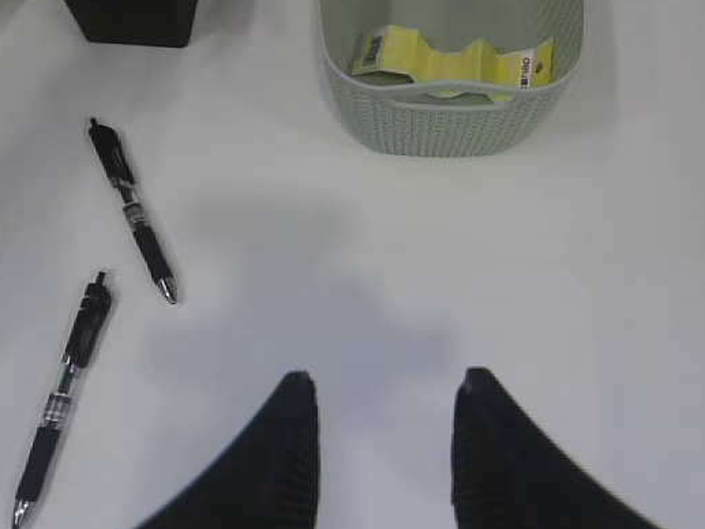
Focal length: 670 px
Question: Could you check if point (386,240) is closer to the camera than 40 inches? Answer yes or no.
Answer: Yes

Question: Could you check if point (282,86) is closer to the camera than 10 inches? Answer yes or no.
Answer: No

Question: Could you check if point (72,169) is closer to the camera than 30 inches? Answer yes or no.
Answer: Yes

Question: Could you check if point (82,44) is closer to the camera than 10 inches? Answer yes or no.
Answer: No

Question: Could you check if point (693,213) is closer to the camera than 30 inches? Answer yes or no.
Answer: Yes

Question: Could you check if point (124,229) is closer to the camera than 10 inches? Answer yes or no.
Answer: No

